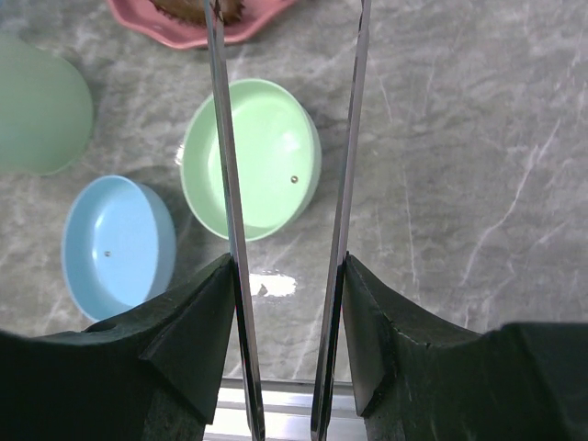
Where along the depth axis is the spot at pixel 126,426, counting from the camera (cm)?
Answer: Roughly 6.3 centimeters.
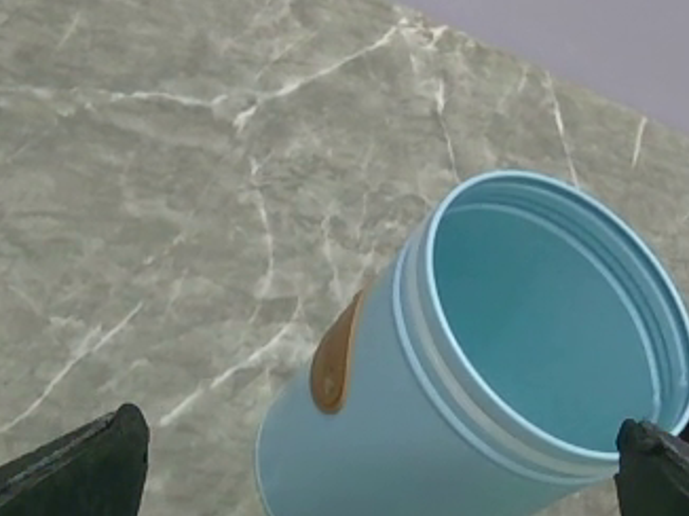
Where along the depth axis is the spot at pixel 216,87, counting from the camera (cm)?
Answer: Roughly 46.5 centimeters.
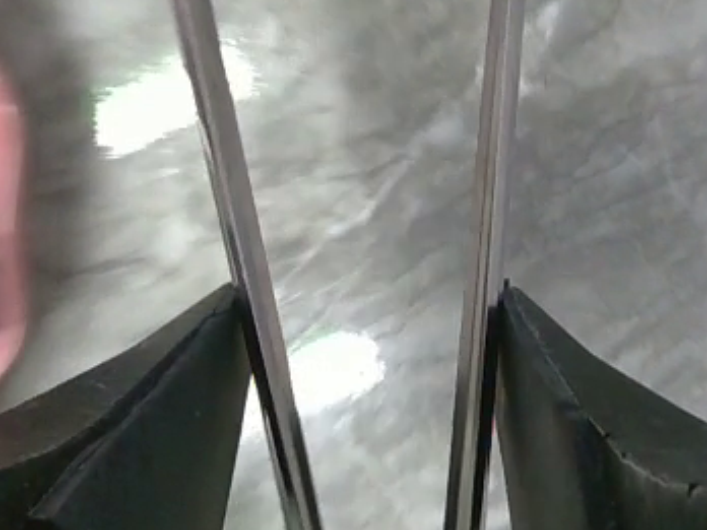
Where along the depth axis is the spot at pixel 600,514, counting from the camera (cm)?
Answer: Roughly 6.8 centimeters.
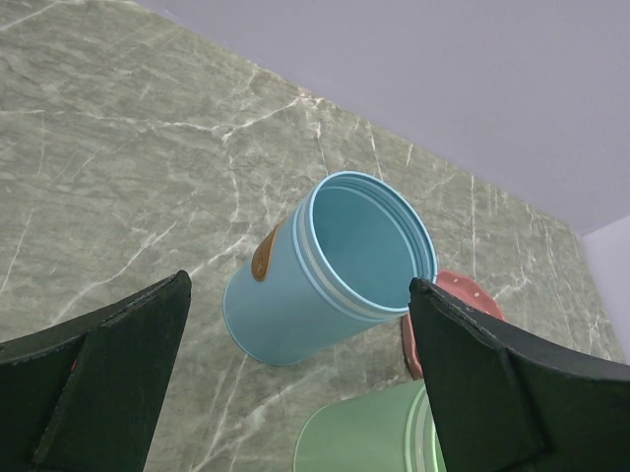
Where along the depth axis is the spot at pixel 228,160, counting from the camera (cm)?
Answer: Roughly 42.5 centimeters.
